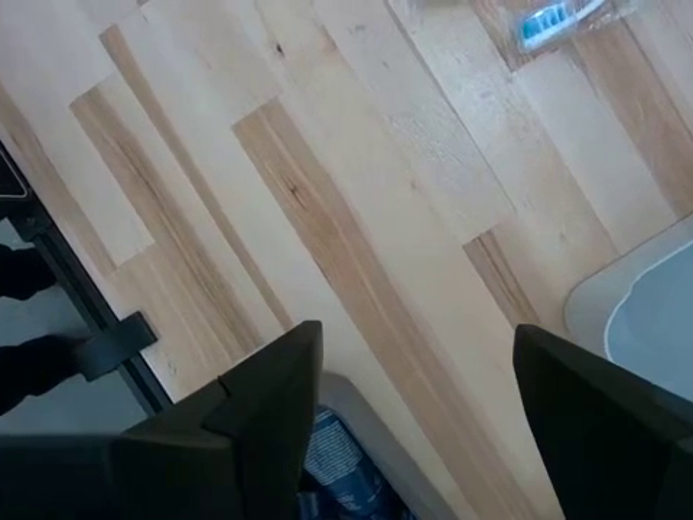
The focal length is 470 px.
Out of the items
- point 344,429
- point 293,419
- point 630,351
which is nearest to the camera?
point 293,419

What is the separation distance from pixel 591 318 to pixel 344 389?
165mm

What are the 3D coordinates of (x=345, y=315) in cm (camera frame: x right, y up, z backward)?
(0.0, -3.8, -32.1)

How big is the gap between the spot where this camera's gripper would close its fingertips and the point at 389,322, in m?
0.212

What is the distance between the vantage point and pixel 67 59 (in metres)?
0.330

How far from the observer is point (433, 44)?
30.5 cm

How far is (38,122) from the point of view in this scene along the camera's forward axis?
1.096 ft

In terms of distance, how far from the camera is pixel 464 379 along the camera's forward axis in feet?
1.034

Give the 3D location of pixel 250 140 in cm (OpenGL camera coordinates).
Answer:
(-6.5, 8.1, -32.1)

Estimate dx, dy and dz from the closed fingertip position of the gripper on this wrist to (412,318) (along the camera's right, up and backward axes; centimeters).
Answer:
(2.8, -2.1, -20.8)

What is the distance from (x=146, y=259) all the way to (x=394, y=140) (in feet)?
0.622

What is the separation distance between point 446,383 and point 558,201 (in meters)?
0.144

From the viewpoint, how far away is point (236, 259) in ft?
1.070

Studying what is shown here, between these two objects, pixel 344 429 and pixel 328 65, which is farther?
pixel 328 65

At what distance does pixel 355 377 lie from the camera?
0.323 metres

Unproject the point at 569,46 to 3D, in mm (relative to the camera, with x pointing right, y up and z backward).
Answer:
(146, 139, -296)

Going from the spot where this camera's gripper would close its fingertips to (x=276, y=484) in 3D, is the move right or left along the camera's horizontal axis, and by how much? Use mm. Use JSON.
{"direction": "left", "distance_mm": 28}

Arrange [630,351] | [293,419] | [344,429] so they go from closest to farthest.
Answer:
[293,419], [344,429], [630,351]

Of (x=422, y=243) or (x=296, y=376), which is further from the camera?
(x=422, y=243)

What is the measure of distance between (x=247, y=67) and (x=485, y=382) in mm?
267

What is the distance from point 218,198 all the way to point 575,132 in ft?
0.797

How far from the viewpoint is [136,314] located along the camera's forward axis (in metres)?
0.332

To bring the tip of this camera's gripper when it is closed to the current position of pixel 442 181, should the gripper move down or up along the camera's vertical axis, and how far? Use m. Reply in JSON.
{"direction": "up", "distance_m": 0.072}

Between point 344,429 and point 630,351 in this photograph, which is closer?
point 344,429

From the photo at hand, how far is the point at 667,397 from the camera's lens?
2.61 inches

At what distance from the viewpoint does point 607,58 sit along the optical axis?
0.294 meters
